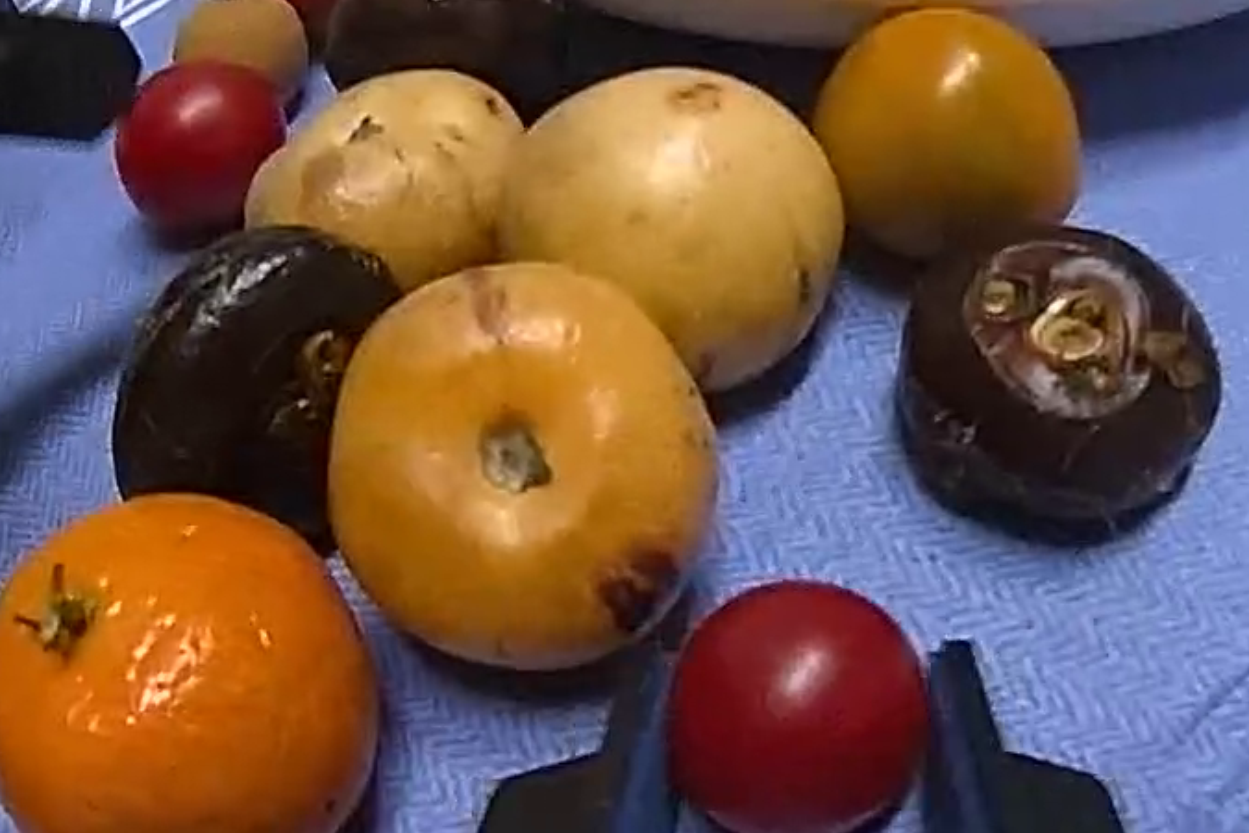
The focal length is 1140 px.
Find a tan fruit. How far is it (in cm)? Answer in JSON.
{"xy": [683, 187], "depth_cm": 13.4}
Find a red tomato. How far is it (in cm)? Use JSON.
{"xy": [796, 698], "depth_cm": 10.7}
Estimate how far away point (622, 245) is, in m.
0.133
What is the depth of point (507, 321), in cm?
11.8
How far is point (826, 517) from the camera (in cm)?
14.5
